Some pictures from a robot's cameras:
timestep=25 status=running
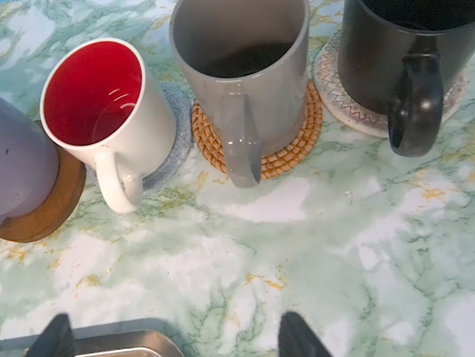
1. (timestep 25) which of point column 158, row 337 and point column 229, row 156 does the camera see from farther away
Point column 158, row 337, it's more distant.
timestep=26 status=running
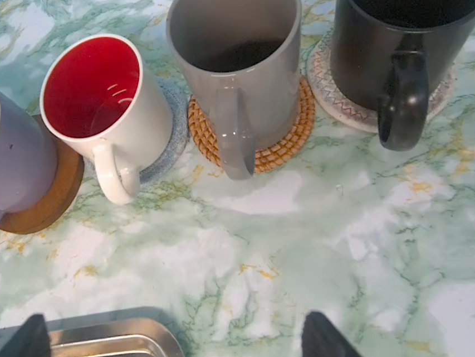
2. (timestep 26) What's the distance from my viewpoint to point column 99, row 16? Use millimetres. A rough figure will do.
384 mm, roughly.
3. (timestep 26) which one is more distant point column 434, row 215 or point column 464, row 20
It would be point column 434, row 215.
